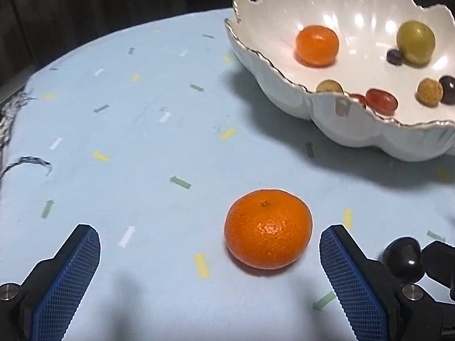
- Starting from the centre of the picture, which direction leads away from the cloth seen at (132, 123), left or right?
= right
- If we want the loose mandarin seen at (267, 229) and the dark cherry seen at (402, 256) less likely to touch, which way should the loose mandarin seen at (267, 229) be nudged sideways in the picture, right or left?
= left
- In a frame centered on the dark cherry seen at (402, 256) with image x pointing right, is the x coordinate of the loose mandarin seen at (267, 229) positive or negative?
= negative
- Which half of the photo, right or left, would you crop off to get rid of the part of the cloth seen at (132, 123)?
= left
